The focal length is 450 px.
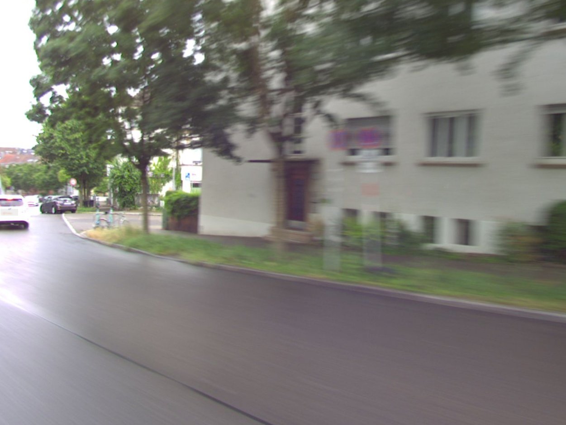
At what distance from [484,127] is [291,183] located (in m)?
6.55

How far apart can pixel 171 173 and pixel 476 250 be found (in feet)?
111

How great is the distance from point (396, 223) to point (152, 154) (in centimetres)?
868

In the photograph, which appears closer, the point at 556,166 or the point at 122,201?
the point at 556,166

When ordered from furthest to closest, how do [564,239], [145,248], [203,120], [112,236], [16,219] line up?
[16,219] > [112,236] > [145,248] > [203,120] > [564,239]

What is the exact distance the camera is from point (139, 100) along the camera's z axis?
1480cm

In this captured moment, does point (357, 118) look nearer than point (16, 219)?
Yes

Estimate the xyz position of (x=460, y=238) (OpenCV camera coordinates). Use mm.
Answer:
(4578, 645, 12083)

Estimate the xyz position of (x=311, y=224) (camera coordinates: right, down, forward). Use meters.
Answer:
(0.87, 0.36, 14.41)

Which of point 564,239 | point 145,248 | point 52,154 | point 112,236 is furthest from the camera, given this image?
point 52,154

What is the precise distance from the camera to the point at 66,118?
16.1 meters

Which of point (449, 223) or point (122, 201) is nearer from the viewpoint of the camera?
point (449, 223)

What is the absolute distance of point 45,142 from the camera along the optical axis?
1617 inches

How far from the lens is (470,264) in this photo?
10038 millimetres

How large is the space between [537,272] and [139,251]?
32.4 feet

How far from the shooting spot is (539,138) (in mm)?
10680

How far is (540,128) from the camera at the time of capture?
10.7m

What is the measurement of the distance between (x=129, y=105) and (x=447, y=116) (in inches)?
400

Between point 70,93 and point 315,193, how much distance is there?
9.27 m

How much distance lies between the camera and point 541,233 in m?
10.9

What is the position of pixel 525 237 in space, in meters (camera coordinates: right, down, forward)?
(5.16, 0.50, 10.05)

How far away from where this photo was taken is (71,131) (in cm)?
3831

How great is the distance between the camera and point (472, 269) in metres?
9.06
